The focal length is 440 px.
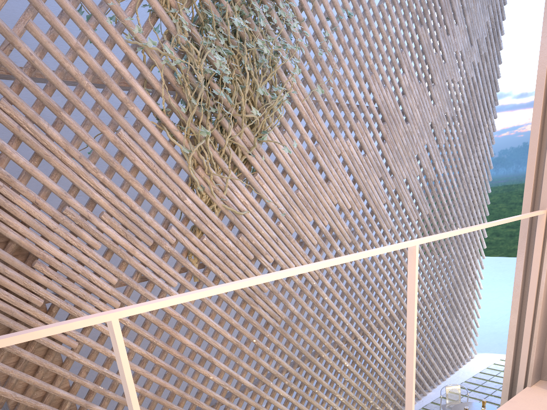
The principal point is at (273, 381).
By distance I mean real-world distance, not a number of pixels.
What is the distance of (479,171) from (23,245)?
4280 millimetres

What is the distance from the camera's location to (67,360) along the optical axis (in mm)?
1837

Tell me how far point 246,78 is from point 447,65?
7.63 ft

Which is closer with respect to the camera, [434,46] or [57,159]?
[57,159]

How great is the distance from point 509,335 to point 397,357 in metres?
2.57

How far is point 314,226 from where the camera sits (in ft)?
9.15

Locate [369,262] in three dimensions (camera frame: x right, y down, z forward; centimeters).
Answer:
(70, -87, 321)

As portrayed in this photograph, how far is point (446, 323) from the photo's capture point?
15.3 ft

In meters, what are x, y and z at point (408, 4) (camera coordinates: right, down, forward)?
(0.91, -2.54, 2.96)

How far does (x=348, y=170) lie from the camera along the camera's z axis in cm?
294

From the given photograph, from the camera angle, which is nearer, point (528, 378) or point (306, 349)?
point (528, 378)

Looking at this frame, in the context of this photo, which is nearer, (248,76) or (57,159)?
(57,159)

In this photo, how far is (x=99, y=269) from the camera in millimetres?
1791

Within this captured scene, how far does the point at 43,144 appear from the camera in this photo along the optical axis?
158 centimetres

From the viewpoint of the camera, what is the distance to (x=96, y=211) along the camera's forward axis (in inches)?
123

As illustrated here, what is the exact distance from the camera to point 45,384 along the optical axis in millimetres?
1731

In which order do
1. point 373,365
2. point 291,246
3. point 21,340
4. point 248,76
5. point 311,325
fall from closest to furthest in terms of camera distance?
point 21,340 → point 248,76 → point 291,246 → point 311,325 → point 373,365

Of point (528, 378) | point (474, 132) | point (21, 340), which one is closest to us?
point (21, 340)

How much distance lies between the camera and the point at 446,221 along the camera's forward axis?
13.1ft

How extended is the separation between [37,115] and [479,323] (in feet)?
20.5

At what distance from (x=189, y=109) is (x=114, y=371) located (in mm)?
2127

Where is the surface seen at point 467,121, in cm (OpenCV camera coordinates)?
(171, -230, 388)

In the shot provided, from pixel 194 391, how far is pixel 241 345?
168 cm
